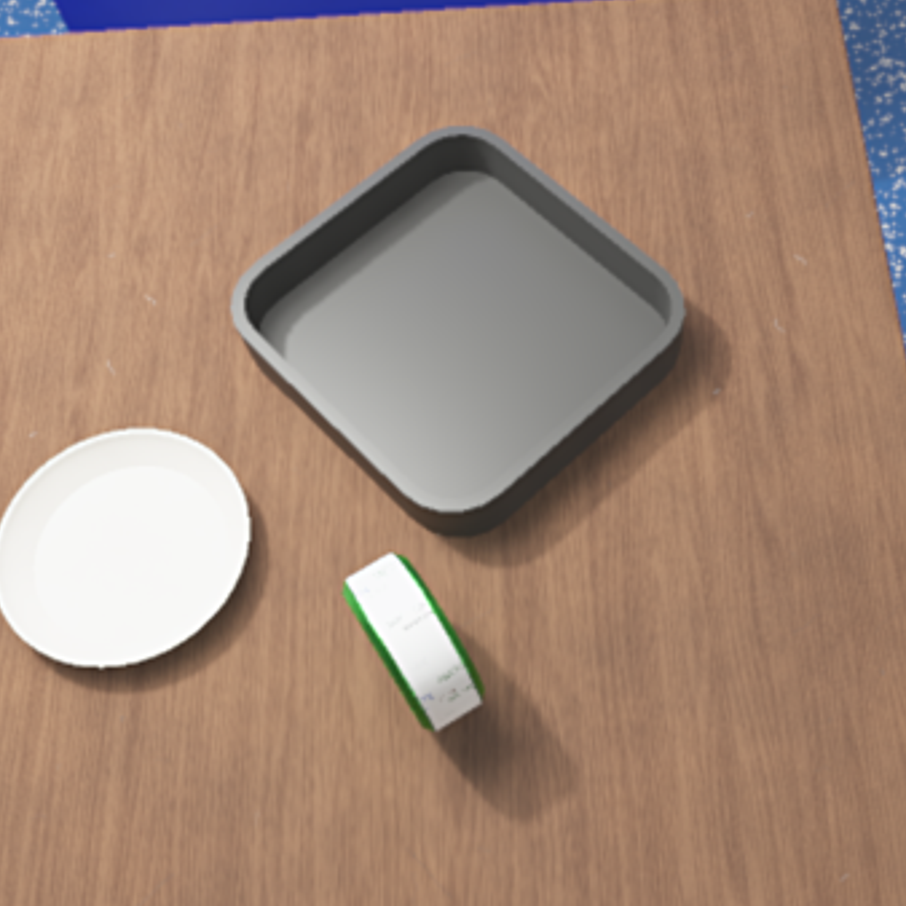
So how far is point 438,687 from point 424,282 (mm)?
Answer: 277
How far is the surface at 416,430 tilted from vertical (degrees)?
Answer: 90
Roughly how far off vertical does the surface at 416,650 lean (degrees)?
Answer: 65
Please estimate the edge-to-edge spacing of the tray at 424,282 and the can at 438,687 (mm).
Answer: 35
